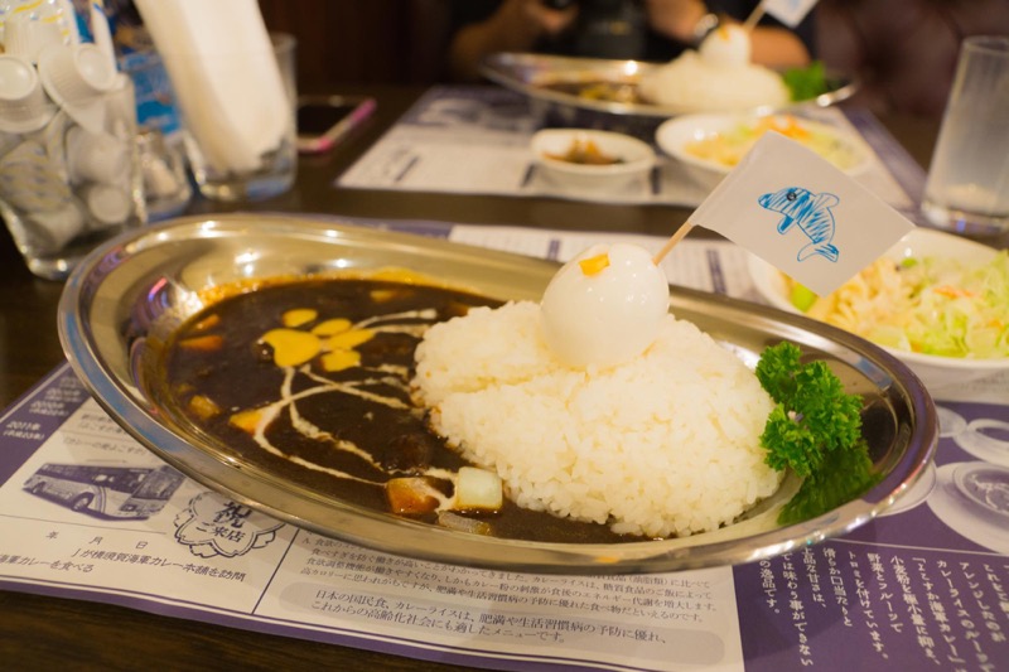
Between the red smartphone at 329,120 and the parsley sprig at 812,433, how far is it? Reply in plain English.
Answer:
Straight line: 0.494 m.
What's the overall length of the white ceramic bowl at 727,124? Reply in plain English.
Answer:
Probably 0.134 m.
which one is more distant the white ceramic bowl at 727,124 or the parsley sprig at 812,433
Reply in plain English.
Answer:
The white ceramic bowl is deeper.
Quick one: is the boiled egg at 604,305 under 0.02 m wide? True or false?
Answer:
False.
Order the boiled egg at 604,305 and the red smartphone by distance to the camera: which is closest? Reply in plain English.
Answer:
That would be the boiled egg.
